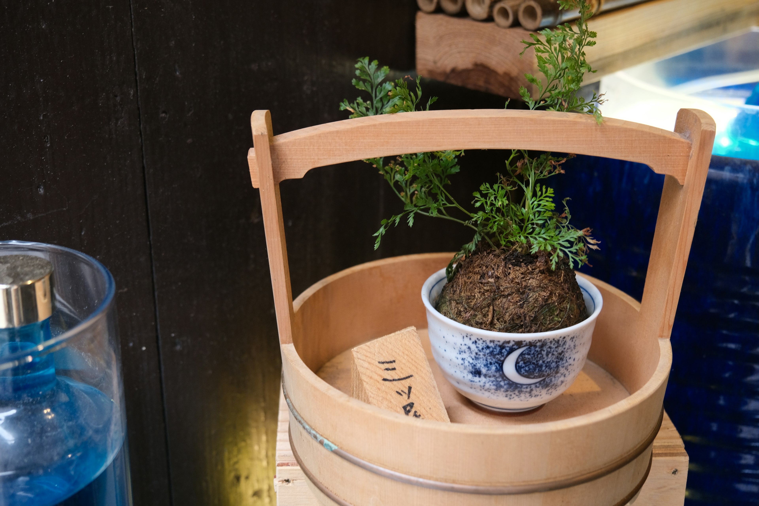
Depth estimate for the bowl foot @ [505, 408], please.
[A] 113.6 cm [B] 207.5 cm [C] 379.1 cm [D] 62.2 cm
D
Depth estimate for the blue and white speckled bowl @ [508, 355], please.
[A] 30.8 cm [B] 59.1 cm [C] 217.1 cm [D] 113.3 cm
B
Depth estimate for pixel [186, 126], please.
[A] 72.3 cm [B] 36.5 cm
A
